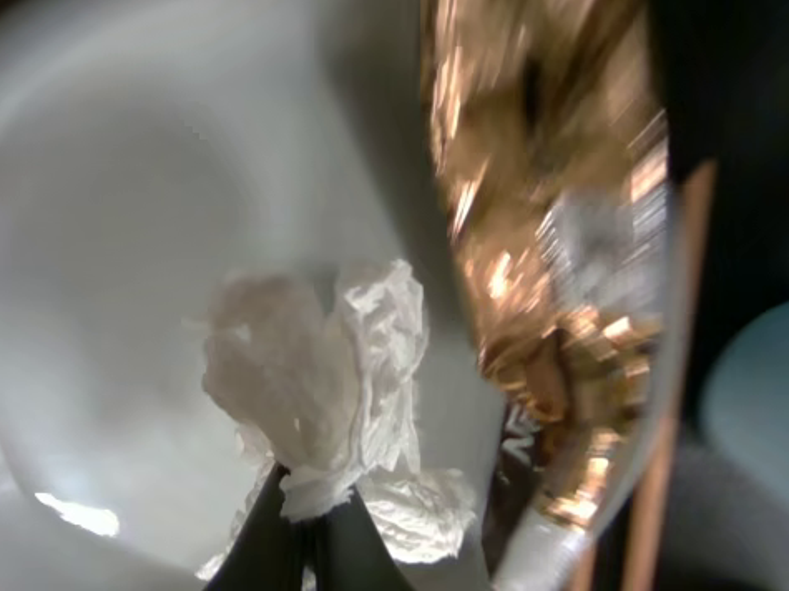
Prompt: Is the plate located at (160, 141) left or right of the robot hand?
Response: left

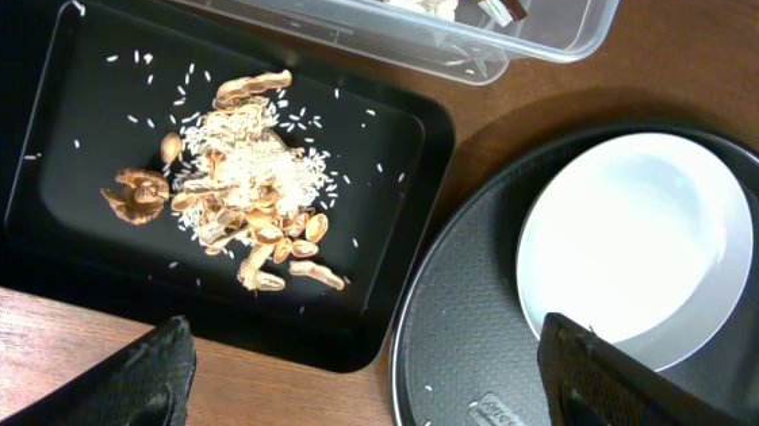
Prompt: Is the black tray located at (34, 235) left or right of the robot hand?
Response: left

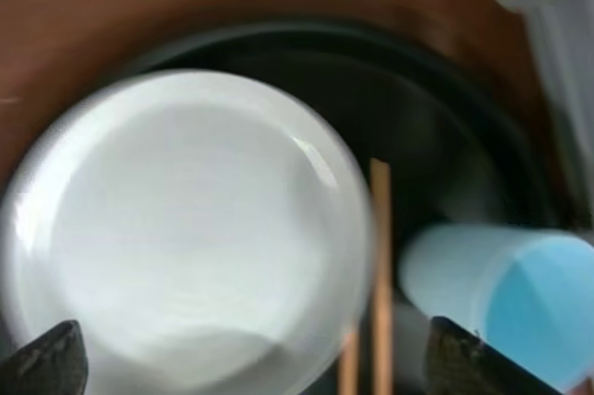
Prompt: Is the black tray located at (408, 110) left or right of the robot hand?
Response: right

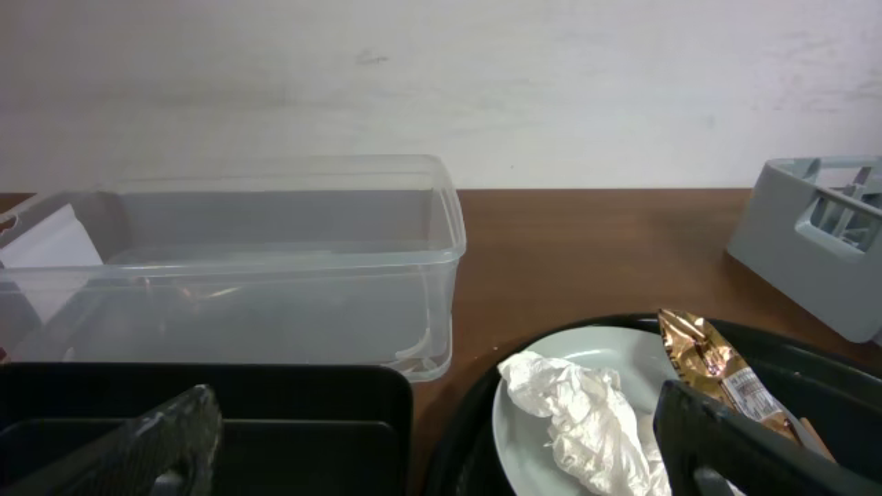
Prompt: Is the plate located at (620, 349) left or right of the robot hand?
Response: right

